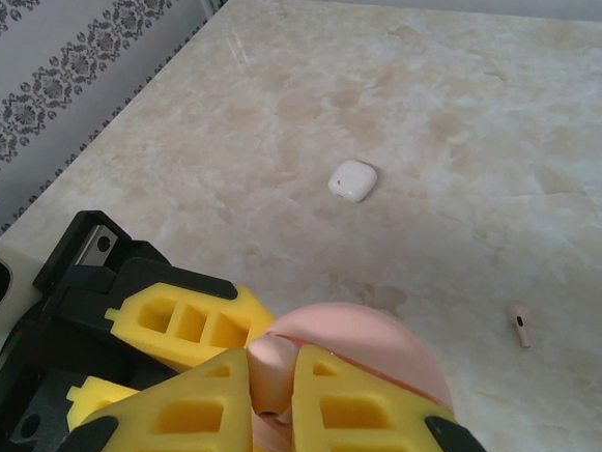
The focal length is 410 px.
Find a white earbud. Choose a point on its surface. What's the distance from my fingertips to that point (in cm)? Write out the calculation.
Where the fingertips would meet: pixel (273, 373), depth ≈ 9.3 cm
White earbud: pixel (521, 321), depth ≈ 31.9 cm
Forward = object depth - fingertip depth = 31.9 - 9.3 = 22.6 cm
Right of the fingertips ≈ 19.8 cm
Down from the fingertips ≈ 4.6 cm
Distance = √(forward² + right² + down²) = √(22.6² + 19.8² + 4.6²) = 30.4 cm
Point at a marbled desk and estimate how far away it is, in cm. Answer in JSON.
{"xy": [436, 121], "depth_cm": 46.6}
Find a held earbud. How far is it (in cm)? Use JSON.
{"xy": [268, 356], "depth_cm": 8.5}
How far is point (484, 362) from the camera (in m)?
0.321
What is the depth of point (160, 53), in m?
0.772
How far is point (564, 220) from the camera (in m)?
0.363
